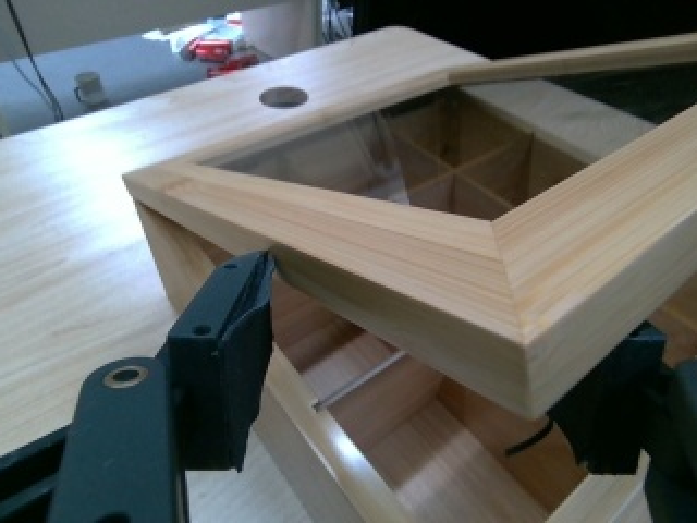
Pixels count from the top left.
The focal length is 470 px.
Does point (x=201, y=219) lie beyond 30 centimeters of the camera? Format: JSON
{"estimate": false}

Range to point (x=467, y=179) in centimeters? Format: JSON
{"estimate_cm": 25.3}

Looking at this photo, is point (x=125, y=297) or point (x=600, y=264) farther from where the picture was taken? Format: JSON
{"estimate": "point (x=125, y=297)"}

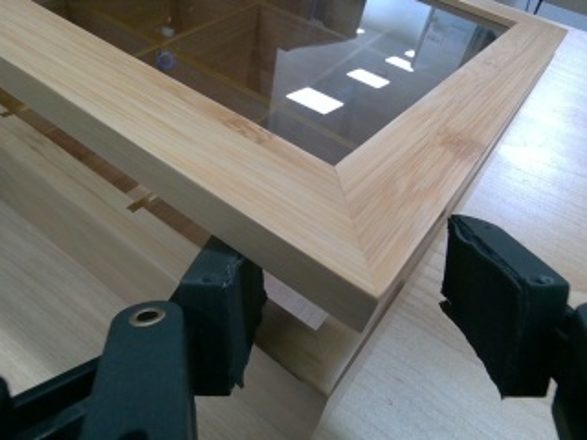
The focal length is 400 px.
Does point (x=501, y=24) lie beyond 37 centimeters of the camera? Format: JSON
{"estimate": false}

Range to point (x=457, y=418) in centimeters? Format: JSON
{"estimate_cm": 16.0}

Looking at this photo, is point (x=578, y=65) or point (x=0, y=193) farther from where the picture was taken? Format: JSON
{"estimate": "point (x=578, y=65)"}

